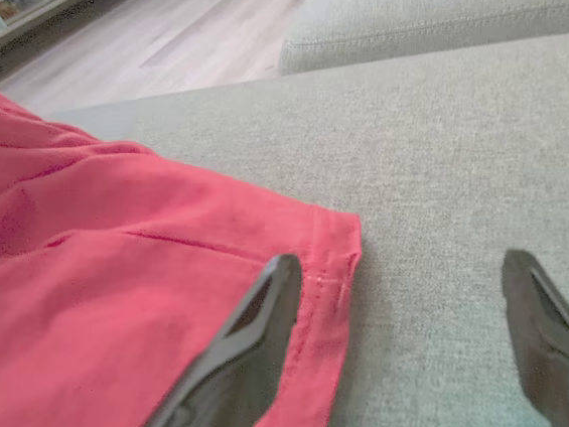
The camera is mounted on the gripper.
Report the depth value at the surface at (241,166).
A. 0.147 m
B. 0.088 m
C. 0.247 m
C.

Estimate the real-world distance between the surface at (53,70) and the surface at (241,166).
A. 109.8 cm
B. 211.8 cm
B.

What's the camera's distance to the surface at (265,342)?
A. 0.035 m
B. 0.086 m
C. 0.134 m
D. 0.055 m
B.

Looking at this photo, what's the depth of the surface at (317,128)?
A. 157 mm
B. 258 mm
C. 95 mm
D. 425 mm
B.

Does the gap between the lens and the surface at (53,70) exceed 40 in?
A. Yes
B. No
A.

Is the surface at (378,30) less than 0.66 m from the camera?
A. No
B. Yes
B.

